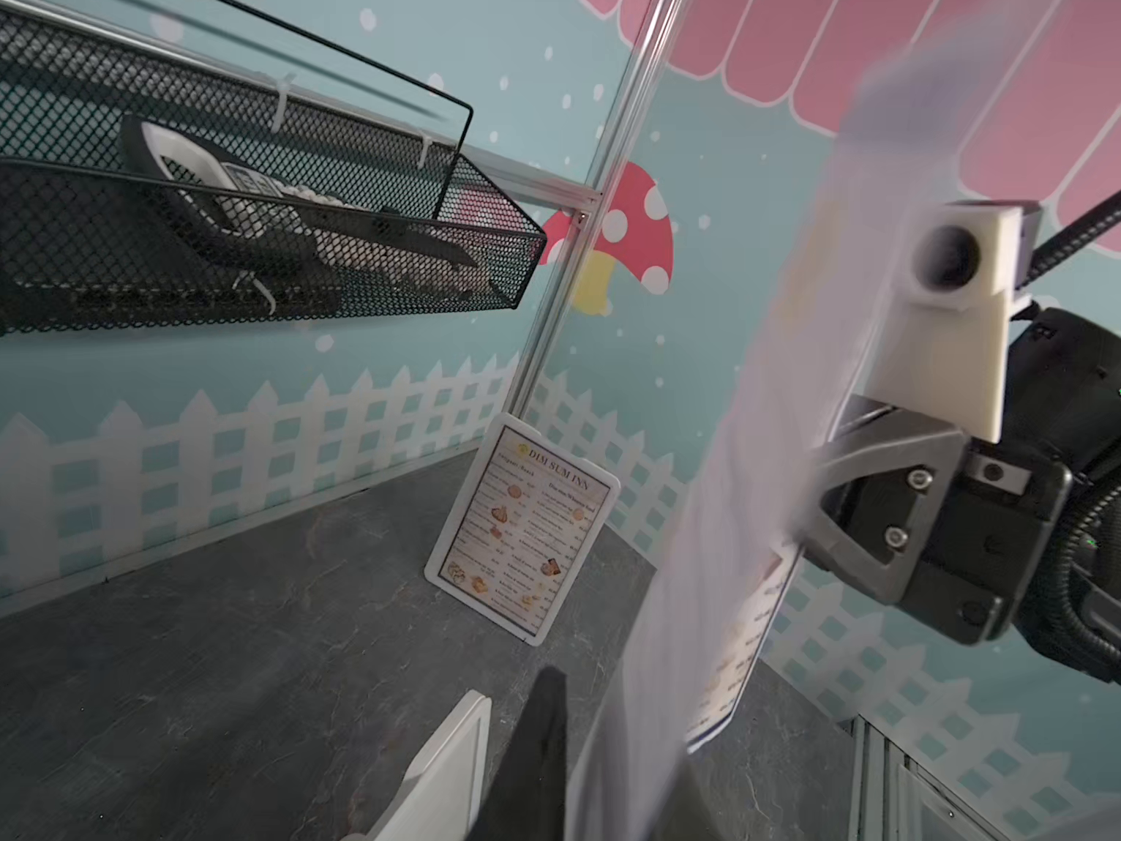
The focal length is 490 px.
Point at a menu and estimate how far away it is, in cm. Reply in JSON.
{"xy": [540, 495], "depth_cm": 56.8}
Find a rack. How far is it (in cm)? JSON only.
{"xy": [86, 244], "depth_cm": 22.3}
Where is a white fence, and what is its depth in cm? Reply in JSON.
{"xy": [18, 516], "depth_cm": 40.9}
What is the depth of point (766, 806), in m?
0.55
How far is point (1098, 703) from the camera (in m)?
0.58
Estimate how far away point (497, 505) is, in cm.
57.8
